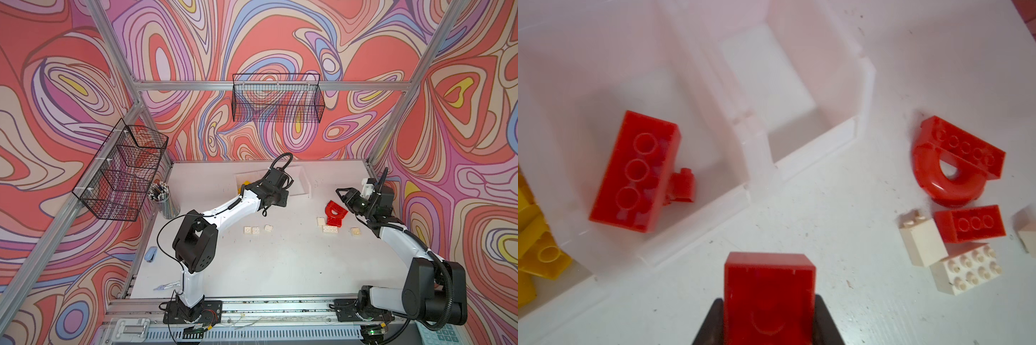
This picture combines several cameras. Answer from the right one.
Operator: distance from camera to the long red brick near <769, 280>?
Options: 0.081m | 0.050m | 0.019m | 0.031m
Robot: 0.081m
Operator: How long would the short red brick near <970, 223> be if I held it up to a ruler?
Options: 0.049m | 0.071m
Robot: 0.071m
